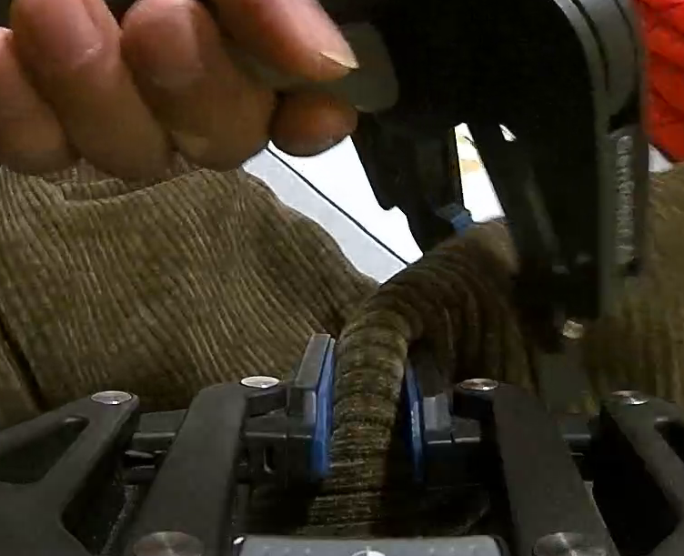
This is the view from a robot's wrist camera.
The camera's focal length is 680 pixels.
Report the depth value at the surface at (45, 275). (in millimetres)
383 millimetres.

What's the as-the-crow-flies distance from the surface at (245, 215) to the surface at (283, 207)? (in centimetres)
3.9 centimetres.

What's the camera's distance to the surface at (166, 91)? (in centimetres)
13.4 centimetres.

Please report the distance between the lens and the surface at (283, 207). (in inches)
20.2 inches.

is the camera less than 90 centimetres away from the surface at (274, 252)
Yes.

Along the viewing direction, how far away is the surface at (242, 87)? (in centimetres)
14.0 centimetres.

